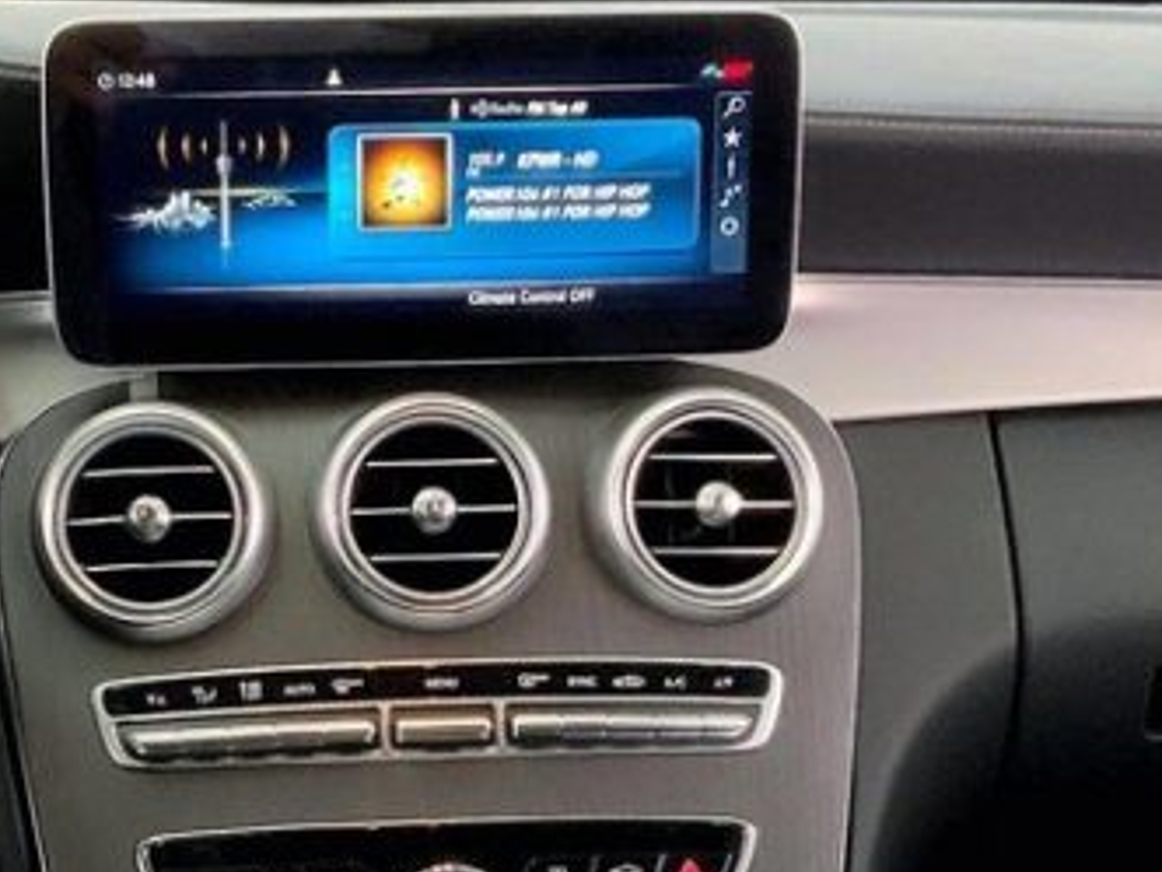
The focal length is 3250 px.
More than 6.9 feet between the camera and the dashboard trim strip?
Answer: No.
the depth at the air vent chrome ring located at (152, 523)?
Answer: 4.0 feet.
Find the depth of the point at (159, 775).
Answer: 4.0 feet.
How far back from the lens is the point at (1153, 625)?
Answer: 4.3 feet.
